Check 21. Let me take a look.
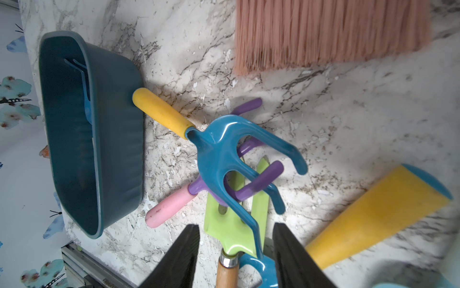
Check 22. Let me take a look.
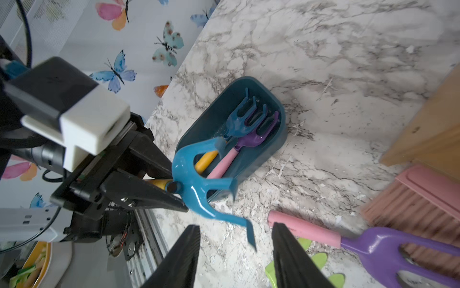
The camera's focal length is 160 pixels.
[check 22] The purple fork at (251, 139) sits 24.3 centimeters from the gripper's fingertips.
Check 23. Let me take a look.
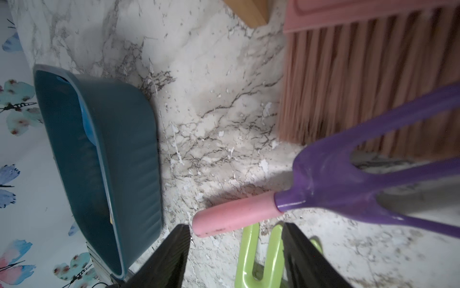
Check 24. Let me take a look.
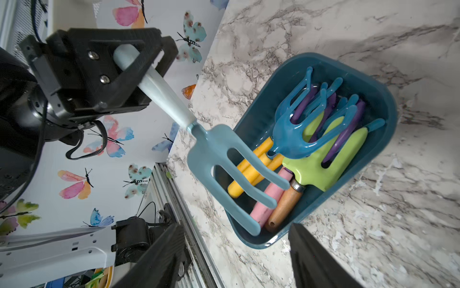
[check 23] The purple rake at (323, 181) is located 5.9 centimeters from the end effector's fingertips.
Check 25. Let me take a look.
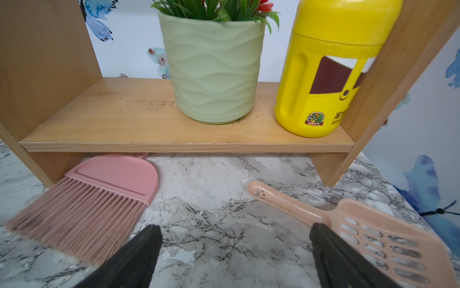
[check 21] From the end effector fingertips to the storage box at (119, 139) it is 18.3 centimeters.
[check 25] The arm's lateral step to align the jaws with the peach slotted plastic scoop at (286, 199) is 6.4 centimeters right.
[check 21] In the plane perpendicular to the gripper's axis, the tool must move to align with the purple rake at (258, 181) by 1.8 centimeters right and 1.6 centimeters up.
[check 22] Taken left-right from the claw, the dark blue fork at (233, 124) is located 0.3 centimeters right.
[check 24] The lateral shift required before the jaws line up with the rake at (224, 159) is 0.8 centimeters left.
